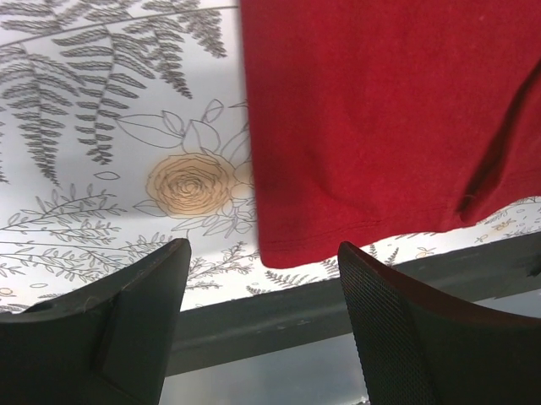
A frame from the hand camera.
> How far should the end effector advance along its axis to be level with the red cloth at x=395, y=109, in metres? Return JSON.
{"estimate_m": 0.042}
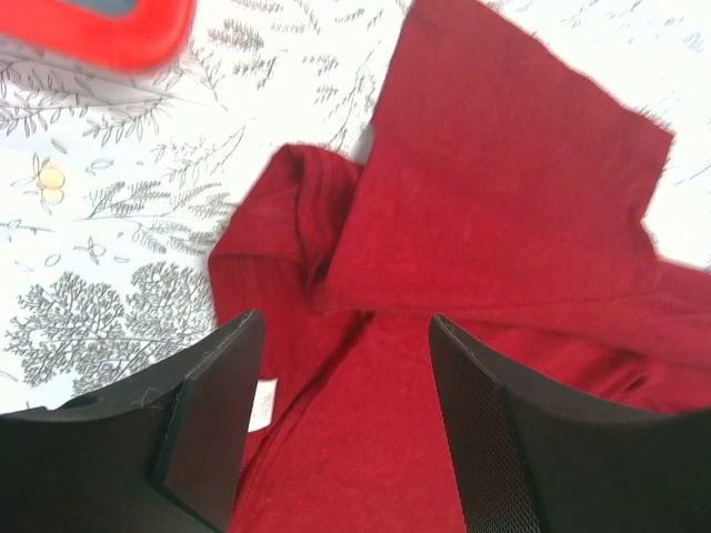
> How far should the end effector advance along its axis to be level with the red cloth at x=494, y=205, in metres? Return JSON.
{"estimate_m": 0.102}
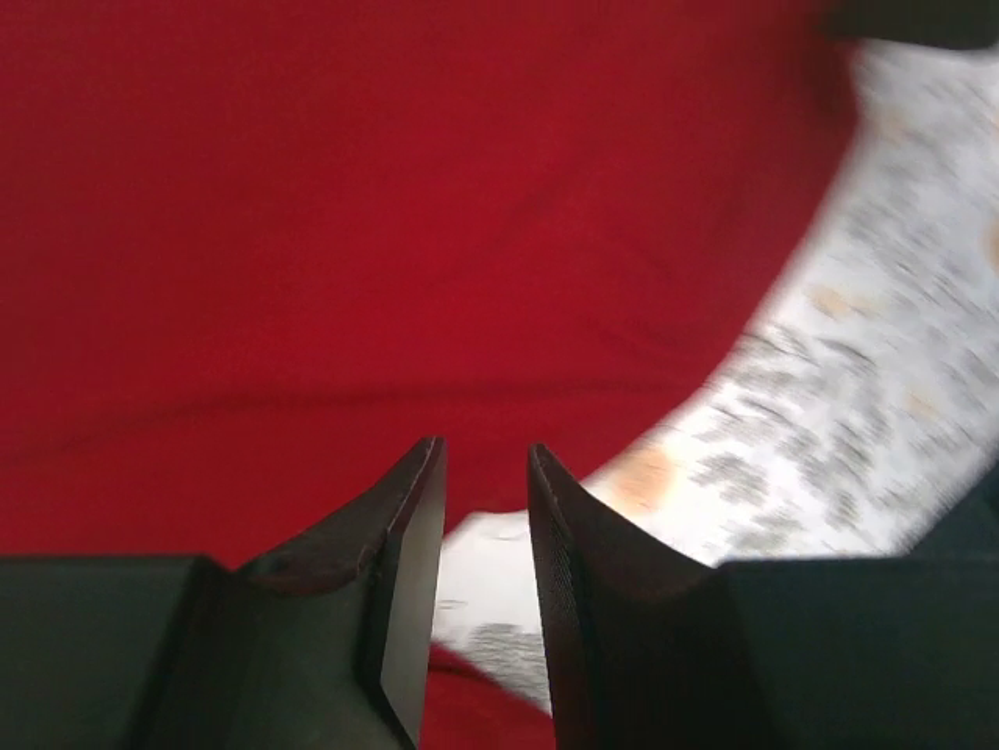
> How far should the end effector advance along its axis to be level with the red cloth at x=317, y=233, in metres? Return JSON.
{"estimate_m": 0.127}
